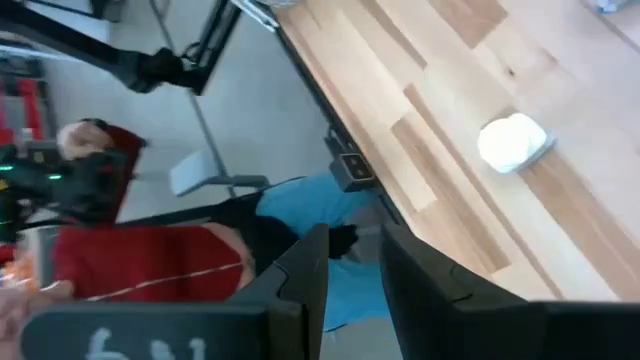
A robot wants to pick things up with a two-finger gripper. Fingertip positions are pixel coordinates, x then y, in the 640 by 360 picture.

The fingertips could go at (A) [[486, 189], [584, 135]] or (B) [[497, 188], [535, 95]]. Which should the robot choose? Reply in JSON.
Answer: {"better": "B", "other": "slips"}

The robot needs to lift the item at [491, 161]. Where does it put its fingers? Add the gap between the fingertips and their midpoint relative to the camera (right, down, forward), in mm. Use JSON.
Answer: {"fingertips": [[505, 182], [522, 103]], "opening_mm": 73, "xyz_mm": [174, -35, 297]}

